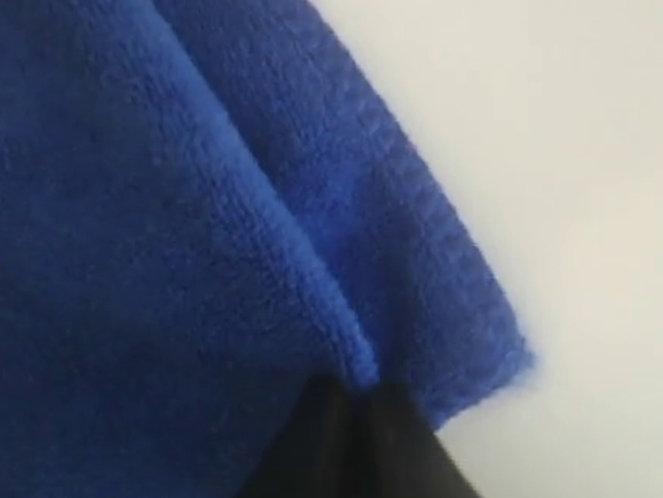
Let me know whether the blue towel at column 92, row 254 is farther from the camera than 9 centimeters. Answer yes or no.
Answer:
Yes.
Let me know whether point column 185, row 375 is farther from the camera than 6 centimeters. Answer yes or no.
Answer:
Yes.
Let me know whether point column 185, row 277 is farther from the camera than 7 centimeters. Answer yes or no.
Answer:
Yes.
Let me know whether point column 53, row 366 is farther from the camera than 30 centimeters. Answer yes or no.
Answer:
No.
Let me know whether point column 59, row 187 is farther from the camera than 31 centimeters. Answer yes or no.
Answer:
No.
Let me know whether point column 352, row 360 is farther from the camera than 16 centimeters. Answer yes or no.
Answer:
No.
